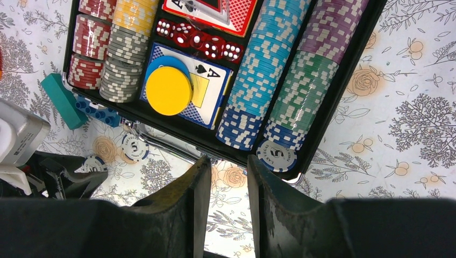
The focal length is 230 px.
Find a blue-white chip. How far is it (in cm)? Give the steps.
Position in the image: (276, 156)
Opposite edges: (257, 150), (294, 165)
Apparent size = sqrt((294 - 257)**2 + (165 - 150)**2) = 40 px
Physical size ~ 3.9 cm
Depth = focal length * physical size / apparent size = 230 * 3.9 / 40 = 22.4 cm
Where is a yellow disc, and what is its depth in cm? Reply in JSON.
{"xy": [168, 90], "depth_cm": 23.8}
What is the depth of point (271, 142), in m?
0.239
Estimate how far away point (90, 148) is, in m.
0.328
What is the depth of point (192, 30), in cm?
23.7
